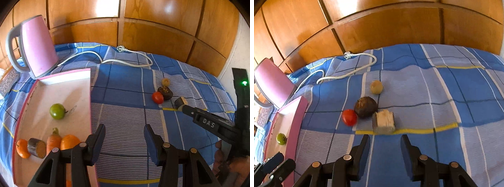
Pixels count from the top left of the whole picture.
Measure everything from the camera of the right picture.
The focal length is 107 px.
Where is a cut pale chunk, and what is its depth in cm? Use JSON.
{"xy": [384, 121], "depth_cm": 14.0}
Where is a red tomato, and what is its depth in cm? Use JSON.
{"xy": [349, 117], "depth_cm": 17.0}
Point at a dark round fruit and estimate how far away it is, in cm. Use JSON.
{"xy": [365, 107], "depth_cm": 17.2}
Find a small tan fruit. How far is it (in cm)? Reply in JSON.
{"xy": [376, 87], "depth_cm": 20.1}
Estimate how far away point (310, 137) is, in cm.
18.3
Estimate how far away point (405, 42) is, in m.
0.329
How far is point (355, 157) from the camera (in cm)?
7.7
